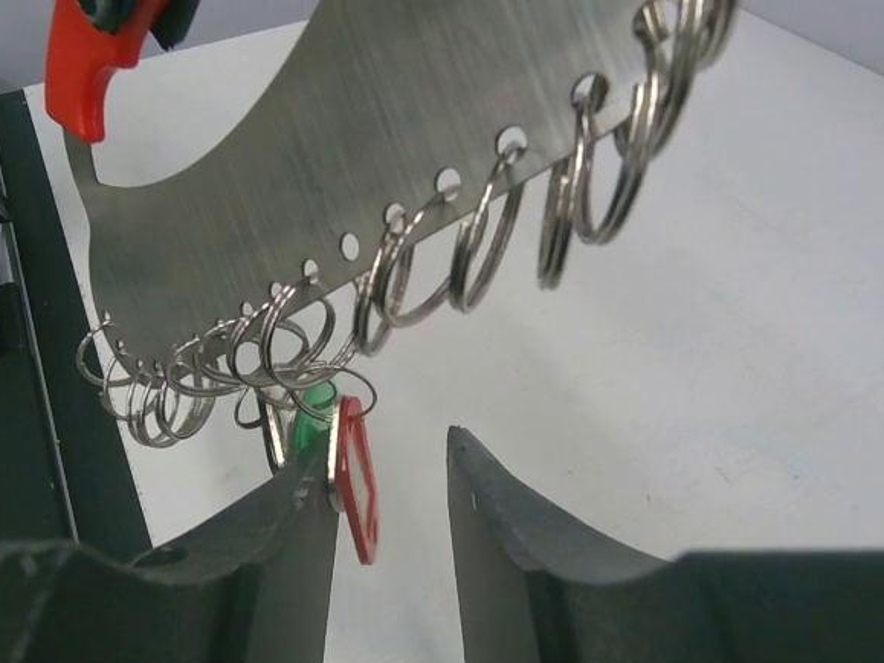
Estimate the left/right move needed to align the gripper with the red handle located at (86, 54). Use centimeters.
6.3 centimeters to the left.

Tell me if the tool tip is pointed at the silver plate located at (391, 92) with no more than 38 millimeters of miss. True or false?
false

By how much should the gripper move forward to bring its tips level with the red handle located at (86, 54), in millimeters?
Something like 47 millimeters.

